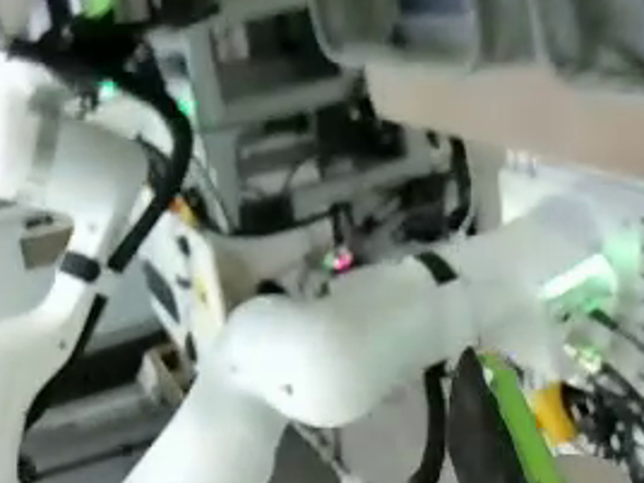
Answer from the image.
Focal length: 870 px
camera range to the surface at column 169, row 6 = 0.673 m.
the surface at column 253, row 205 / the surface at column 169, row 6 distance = 1.716 m.
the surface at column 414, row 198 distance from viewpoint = 2.766 m.
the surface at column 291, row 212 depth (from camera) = 2.421 m.
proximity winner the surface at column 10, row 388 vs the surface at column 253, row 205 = The surface at column 10, row 388.
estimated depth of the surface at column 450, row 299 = 0.861 m.
